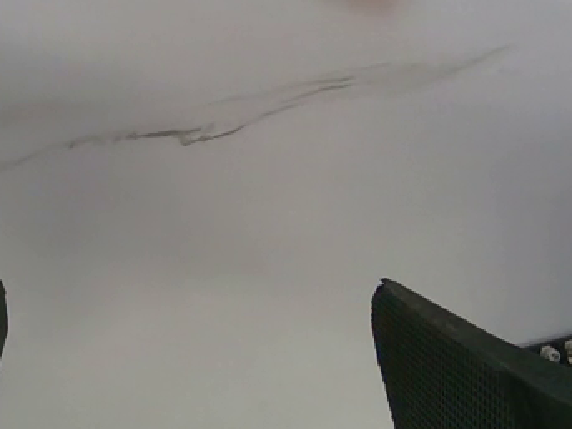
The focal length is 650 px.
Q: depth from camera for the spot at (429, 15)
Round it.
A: 36 cm.
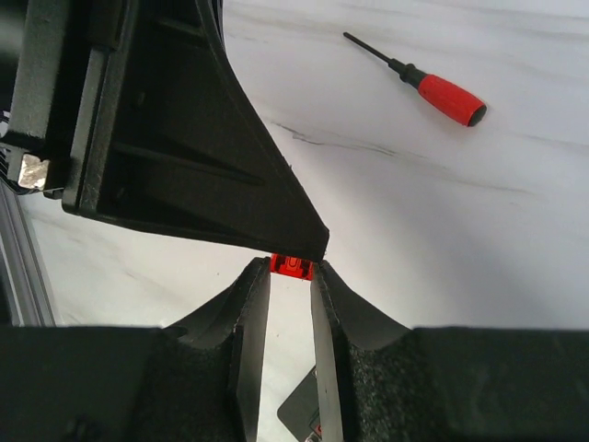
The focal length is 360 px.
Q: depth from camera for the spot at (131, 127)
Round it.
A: 11 cm.
